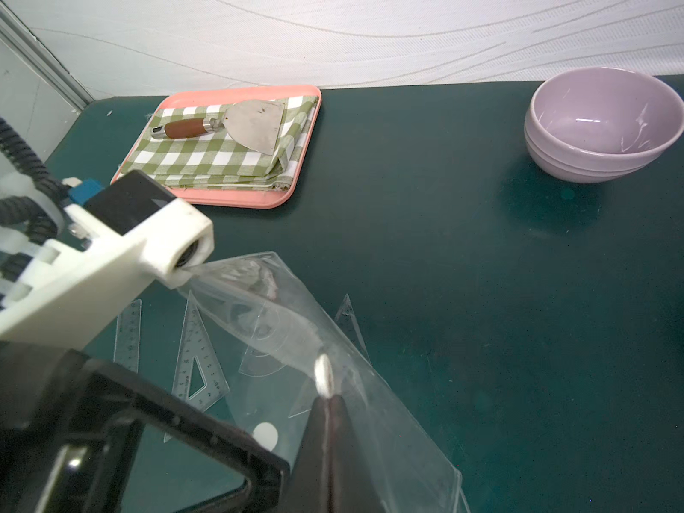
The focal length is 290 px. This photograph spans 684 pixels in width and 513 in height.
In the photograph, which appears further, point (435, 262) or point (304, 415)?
point (435, 262)

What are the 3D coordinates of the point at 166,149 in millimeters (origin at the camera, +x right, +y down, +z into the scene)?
(-289, -164, 451)

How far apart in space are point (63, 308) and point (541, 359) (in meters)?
0.310

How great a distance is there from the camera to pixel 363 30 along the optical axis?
0.413m

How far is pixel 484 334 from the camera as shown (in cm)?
26.9

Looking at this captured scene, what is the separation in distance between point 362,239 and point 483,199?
140 mm

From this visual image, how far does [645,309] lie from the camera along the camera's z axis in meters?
0.259

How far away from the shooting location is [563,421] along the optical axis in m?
0.233

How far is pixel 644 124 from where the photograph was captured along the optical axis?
29.7 centimetres

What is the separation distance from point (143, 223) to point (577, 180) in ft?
1.209

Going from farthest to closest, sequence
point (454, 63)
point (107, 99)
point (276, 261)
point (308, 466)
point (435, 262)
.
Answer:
point (107, 99), point (454, 63), point (276, 261), point (435, 262), point (308, 466)

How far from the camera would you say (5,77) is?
0.464 metres

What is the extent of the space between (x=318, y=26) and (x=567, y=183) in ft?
1.264

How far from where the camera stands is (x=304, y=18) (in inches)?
16.48

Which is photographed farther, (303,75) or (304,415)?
(303,75)

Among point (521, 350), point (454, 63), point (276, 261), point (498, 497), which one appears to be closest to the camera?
point (498, 497)

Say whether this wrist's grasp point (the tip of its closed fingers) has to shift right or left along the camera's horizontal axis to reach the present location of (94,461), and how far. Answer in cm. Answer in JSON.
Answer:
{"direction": "left", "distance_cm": 5.9}

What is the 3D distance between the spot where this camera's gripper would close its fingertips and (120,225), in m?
0.103

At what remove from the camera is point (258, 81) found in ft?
1.668

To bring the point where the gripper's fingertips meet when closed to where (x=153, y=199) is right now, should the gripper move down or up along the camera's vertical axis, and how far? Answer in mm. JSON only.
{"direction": "up", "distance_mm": 72}

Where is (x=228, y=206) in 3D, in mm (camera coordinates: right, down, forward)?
(-152, -63, 376)

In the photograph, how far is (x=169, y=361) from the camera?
0.300 metres

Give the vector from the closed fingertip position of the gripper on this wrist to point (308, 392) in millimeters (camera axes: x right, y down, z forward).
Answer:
(-27, 70, 175)

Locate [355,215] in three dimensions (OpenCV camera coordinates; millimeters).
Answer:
(16, -47, 348)

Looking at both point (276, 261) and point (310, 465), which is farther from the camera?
point (276, 261)

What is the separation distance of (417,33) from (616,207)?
0.313 m

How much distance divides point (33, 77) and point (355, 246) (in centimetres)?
69.3
